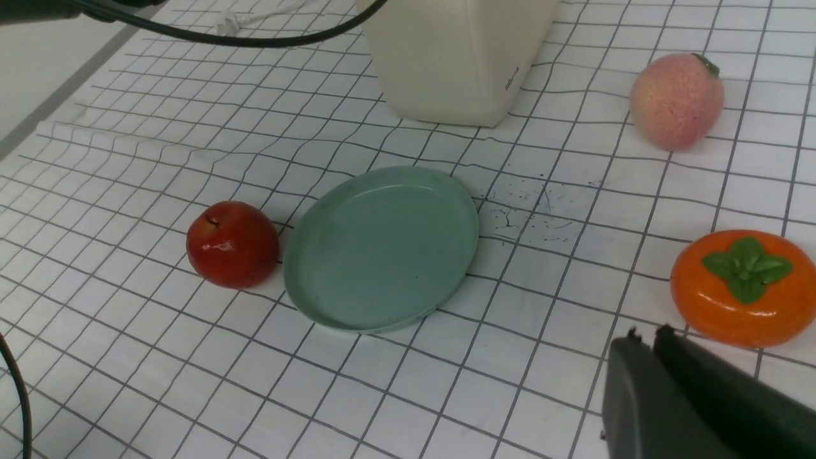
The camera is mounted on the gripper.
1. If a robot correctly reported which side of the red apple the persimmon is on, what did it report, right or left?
Right
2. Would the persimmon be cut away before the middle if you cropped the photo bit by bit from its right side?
Yes
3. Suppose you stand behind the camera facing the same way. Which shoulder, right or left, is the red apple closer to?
Left
